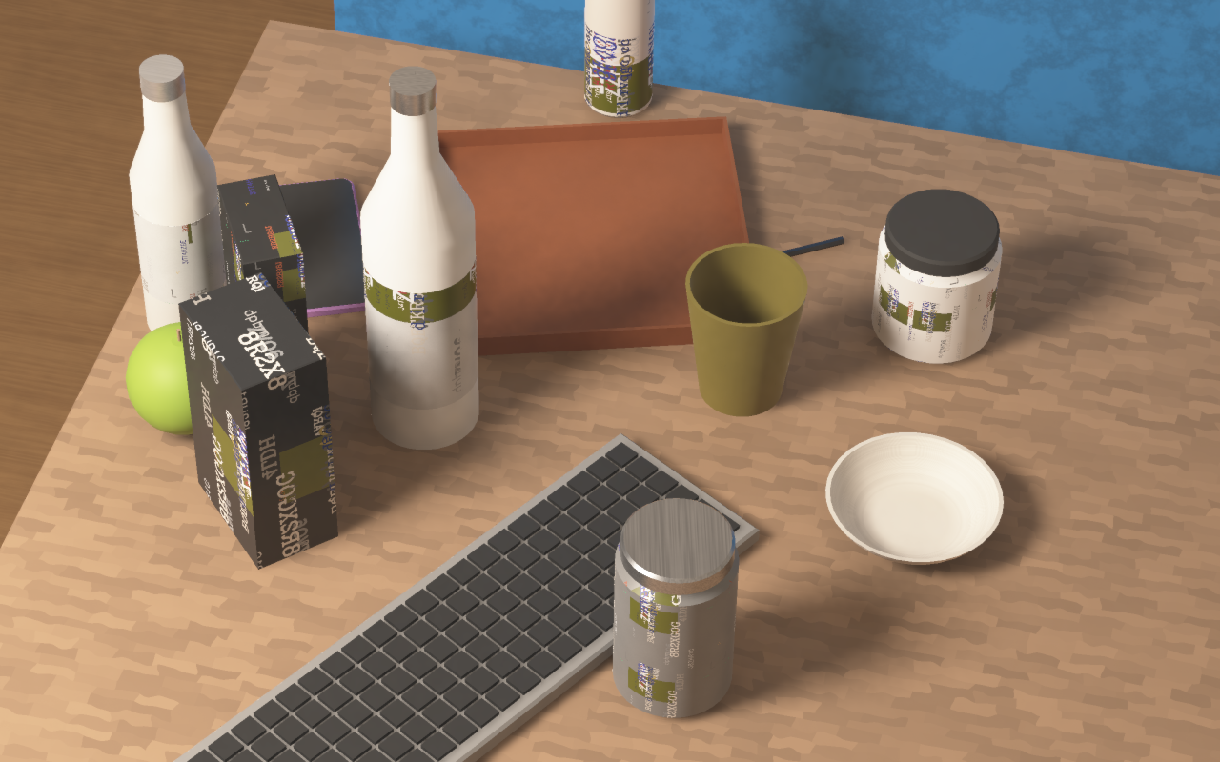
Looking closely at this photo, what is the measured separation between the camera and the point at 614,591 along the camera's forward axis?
2046 mm

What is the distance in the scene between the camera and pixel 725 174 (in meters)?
2.456

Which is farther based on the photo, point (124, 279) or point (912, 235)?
point (124, 279)

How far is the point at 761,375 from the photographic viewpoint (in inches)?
88.32

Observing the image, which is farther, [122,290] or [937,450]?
[122,290]

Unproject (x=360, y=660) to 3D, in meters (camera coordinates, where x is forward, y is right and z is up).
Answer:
(2.093, -0.162, -0.181)

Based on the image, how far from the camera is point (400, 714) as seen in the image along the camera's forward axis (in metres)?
2.060

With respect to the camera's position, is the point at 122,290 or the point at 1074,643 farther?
the point at 122,290

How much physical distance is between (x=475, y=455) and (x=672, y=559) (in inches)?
11.30

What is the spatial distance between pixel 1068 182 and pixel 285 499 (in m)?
0.690

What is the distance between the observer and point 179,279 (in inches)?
89.62

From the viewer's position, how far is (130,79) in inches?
153.64

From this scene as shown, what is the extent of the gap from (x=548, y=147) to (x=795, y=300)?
31.3 cm

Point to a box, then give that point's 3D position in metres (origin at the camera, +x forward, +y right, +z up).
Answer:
(260,419), at (2.075, -0.225, -0.025)

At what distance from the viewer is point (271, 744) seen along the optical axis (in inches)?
80.38

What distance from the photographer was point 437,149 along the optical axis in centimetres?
210.1

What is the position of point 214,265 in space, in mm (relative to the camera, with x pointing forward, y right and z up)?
(2286, -280, 82)

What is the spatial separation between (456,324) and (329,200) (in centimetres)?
28.4
